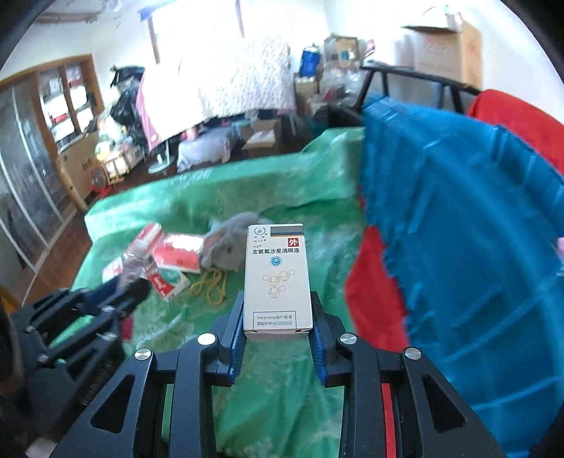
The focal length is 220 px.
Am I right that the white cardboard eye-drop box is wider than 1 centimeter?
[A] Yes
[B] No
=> A
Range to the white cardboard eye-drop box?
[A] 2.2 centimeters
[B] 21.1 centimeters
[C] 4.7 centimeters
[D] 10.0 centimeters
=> D
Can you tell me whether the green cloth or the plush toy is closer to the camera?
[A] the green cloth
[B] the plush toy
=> A
